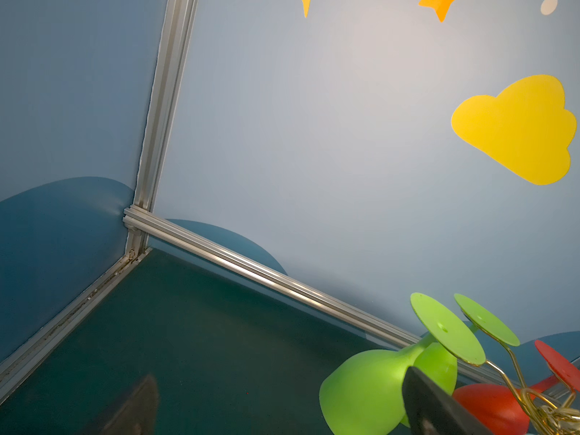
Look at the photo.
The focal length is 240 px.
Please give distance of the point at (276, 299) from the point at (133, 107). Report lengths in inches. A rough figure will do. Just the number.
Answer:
18
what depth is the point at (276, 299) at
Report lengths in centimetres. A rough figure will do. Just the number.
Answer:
58
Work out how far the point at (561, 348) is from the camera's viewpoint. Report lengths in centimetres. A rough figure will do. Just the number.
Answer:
66
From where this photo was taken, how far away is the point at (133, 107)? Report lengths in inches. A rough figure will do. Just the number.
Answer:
16
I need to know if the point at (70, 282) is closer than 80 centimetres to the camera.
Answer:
Yes.
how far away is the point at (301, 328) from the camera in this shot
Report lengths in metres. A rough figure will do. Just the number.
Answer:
0.55
